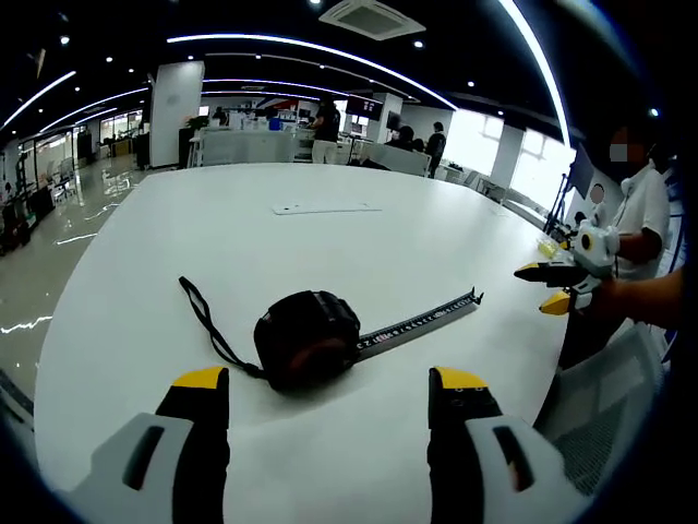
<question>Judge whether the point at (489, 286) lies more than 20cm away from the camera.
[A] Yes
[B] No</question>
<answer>A</answer>
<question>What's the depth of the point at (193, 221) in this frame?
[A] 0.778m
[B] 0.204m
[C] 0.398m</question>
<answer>C</answer>
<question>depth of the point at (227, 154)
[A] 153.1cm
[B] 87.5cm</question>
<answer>B</answer>
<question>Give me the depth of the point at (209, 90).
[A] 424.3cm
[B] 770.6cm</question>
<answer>A</answer>
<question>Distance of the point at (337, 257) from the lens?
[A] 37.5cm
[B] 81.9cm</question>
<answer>A</answer>
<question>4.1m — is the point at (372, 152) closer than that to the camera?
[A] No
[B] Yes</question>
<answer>B</answer>
